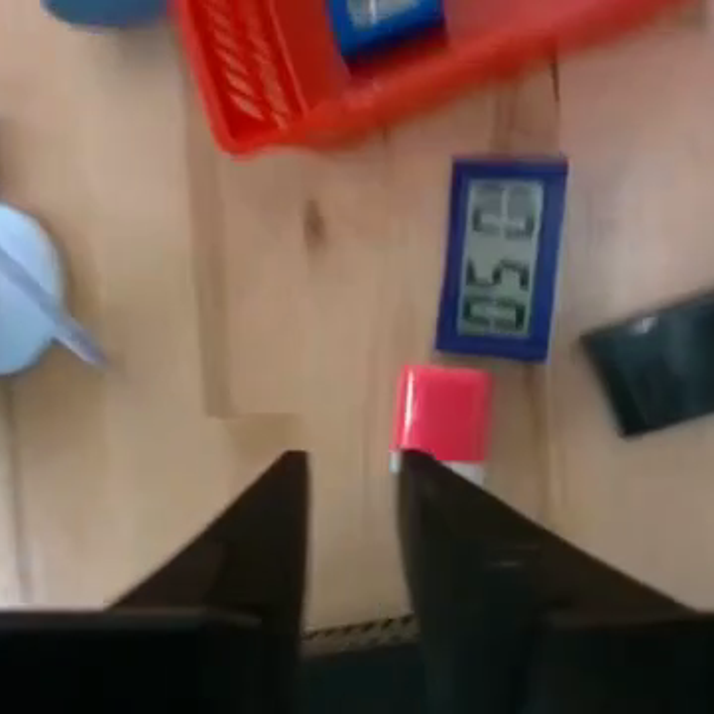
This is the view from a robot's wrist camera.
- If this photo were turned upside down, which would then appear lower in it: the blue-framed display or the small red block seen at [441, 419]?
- the blue-framed display
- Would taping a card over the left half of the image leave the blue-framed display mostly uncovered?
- yes
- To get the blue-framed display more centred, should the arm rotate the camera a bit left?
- no
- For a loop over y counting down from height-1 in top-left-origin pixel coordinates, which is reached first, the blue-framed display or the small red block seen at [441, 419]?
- the small red block
